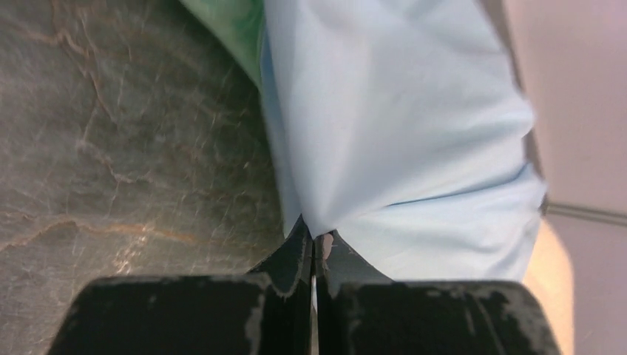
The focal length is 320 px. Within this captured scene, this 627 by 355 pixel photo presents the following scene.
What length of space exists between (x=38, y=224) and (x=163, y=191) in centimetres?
6.1

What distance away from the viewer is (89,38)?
165 millimetres

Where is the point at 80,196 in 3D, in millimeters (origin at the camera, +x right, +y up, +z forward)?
(-129, -10, 171)

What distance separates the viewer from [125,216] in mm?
187

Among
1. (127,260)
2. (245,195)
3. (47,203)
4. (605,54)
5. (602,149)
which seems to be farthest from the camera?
(602,149)

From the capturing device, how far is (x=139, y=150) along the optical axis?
0.187 metres

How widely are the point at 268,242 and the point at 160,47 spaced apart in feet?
0.513

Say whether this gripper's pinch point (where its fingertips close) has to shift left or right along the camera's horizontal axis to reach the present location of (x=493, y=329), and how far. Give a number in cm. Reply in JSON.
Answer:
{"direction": "right", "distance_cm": 1.9}

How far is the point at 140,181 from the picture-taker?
0.190 m

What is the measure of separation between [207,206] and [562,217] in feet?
3.251

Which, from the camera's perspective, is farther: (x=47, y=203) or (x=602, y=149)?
(x=602, y=149)

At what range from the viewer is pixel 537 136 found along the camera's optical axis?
0.720m

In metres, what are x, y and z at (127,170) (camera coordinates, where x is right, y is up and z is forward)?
(-0.111, 0.005, 0.185)

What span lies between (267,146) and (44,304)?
0.525 feet

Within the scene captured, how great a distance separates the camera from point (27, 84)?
0.499 feet

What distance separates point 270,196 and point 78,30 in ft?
0.504

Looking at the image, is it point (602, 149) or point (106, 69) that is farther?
point (602, 149)

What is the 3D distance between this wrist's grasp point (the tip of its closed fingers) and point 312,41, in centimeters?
10.6

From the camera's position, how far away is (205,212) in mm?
220

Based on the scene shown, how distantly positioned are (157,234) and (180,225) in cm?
1.5

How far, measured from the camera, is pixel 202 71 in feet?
0.675

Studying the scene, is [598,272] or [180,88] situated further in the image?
[598,272]

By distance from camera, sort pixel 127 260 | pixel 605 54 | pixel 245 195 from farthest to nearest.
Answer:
pixel 605 54
pixel 245 195
pixel 127 260

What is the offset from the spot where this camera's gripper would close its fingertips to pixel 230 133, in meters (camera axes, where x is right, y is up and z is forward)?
(-0.060, 0.050, 0.075)

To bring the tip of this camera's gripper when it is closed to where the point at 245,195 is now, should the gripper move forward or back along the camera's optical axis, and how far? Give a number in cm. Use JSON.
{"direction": "forward", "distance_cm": 9.0}

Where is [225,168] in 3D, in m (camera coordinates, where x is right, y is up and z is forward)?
(-0.066, 0.007, 0.226)

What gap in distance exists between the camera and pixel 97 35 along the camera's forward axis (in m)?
0.168
